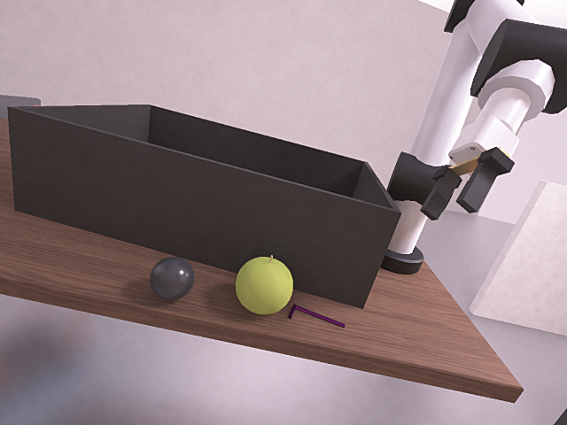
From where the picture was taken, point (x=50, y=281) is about 39.9 cm away.
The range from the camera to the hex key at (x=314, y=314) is 45.7 cm.
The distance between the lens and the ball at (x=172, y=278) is 39.0 cm.
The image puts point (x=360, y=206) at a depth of 45.0 cm.
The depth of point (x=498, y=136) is 37.6 cm.
